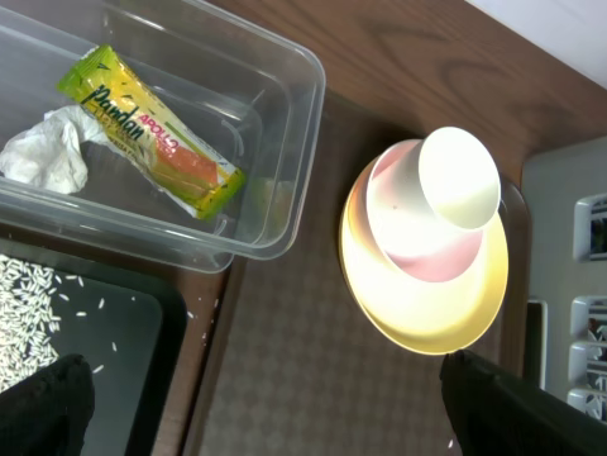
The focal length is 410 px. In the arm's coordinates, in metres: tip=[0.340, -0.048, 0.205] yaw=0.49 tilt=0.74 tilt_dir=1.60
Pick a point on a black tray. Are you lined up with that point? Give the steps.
Black tray: pixel (139, 322)
Going straight down, the gripper lands at: (148, 329)
Error right in the picture: about -0.007 m
Error up in the picture: about 0.005 m
Picture right, in the arm's axes = (cos(yaw), sin(yaw)) = (cos(0.49), sin(0.49)) = (0.882, 0.471)
Picture up, in the arm's axes = (-sin(yaw), cos(yaw)) = (-0.471, 0.882)
Move = error right * picture right + error up * picture up = -0.007 * (0.882, 0.471) + 0.005 * (-0.471, 0.882) = (-0.009, 0.001) m
New position = tip + move = (0.340, -0.048) + (-0.009, 0.001) = (0.331, -0.047) m
Length of the move = sqrt((-0.009)^2 + 0.001^2) = 0.009 m
Lined up (within 0.02 m)? 0.009 < 0.02, so yes
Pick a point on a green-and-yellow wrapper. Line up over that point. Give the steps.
Green-and-yellow wrapper: pixel (178, 162)
Going straight down, the gripper lands at: (148, 329)
Error right in the picture: about 0.012 m
Error up in the picture: about 0.118 m
Picture right, in the arm's axes = (cos(yaw), sin(yaw)) = (cos(0.49), sin(0.49)) = (0.882, 0.471)
Picture up, in the arm's axes = (-sin(yaw), cos(yaw)) = (-0.471, 0.882)
Move = error right * picture right + error up * picture up = 0.012 * (0.882, 0.471) + 0.118 * (-0.471, 0.882) = (-0.045, 0.110) m
New position = tip + move = (0.340, -0.048) + (-0.045, 0.110) = (0.295, 0.062) m
Length of the move = sqrt((-0.045)^2 + 0.110^2) = 0.119 m
Already lined up (within 0.02 m)? 0.119 >= 0.02, so no
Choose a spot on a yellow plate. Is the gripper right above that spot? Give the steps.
Yellow plate: pixel (434, 317)
Going straight down, the gripper lands at: (148, 329)
Error right in the picture: about 0.251 m
Error up in the picture: about 0.009 m
Picture right, in the arm's axes = (cos(yaw), sin(yaw)) = (cos(0.49), sin(0.49)) = (0.882, 0.471)
Picture up, in the arm's axes = (-sin(yaw), cos(yaw)) = (-0.471, 0.882)
Move = error right * picture right + error up * picture up = 0.251 * (0.882, 0.471) + 0.009 * (-0.471, 0.882) = (0.217, 0.126) m
New position = tip + move = (0.340, -0.048) + (0.217, 0.126) = (0.557, 0.078) m
Length of the move = sqrt(0.217^2 + 0.126^2) = 0.251 m
Lined up (within 0.02 m)? 0.251 >= 0.02, so no
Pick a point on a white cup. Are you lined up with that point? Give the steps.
White cup: pixel (434, 184)
Going straight down, the gripper lands at: (148, 329)
Error right in the picture: about 0.183 m
Error up in the picture: about 0.104 m
Picture right, in the arm's axes = (cos(yaw), sin(yaw)) = (cos(0.49), sin(0.49)) = (0.882, 0.471)
Picture up, in the arm's axes = (-sin(yaw), cos(yaw)) = (-0.471, 0.882)
Move = error right * picture right + error up * picture up = 0.183 * (0.882, 0.471) + 0.104 * (-0.471, 0.882) = (0.112, 0.178) m
New position = tip + move = (0.340, -0.048) + (0.112, 0.178) = (0.452, 0.130) m
Length of the move = sqrt(0.112^2 + 0.178^2) = 0.210 m
Lined up (within 0.02 m)? 0.210 >= 0.02, so no
